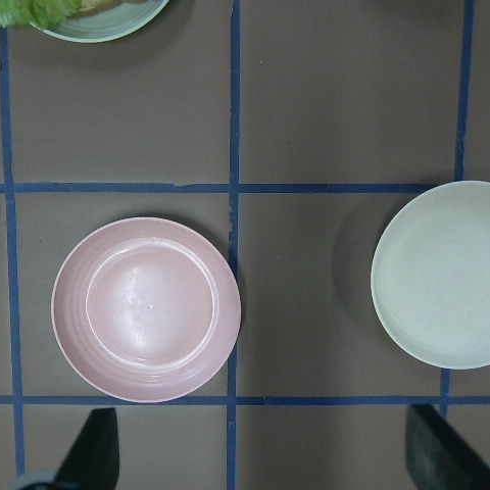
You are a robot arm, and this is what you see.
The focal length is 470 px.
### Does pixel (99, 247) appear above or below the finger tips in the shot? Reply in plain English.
In the shot, pixel (99, 247) is above the finger tips.

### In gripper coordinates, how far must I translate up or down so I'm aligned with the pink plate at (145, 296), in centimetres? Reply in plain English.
Move the gripper 4.0 centimeters down.

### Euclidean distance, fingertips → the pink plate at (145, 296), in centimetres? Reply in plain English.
Estimated at 38.1 centimeters.

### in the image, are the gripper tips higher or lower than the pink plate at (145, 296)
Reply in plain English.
The gripper tips are lower in the image.

